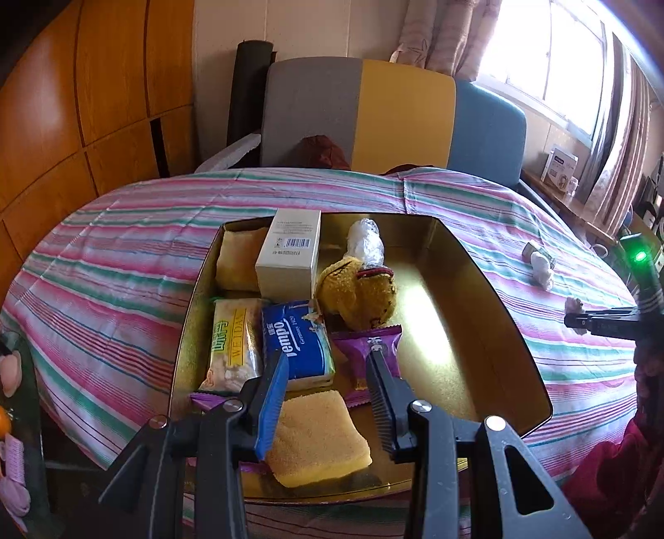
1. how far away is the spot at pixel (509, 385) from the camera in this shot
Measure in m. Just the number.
0.182
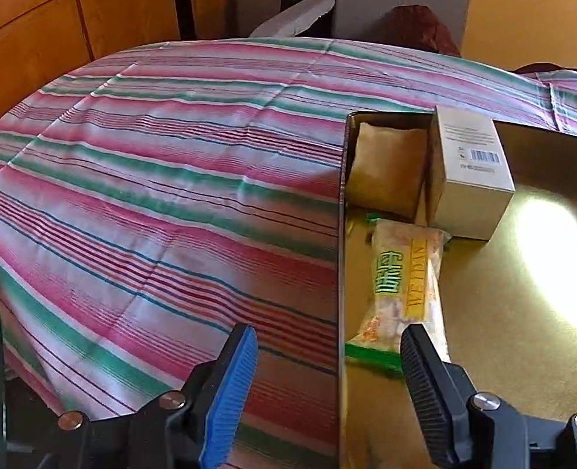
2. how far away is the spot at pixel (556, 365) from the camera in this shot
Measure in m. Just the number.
0.173
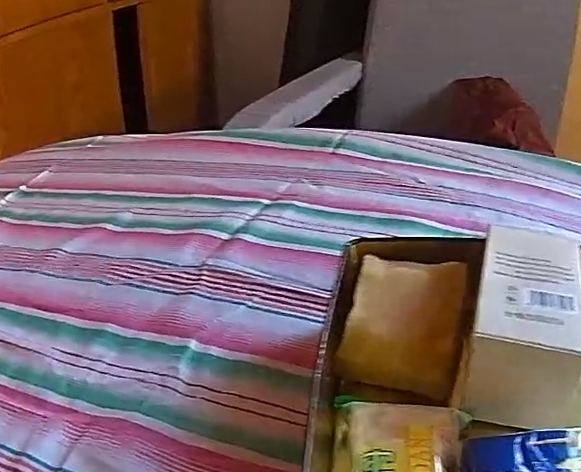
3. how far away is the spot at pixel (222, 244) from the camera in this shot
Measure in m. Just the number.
0.419
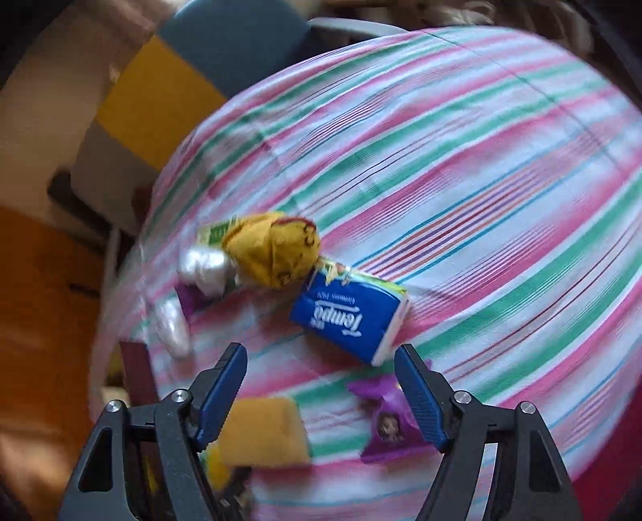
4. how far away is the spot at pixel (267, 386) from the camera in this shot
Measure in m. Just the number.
0.200
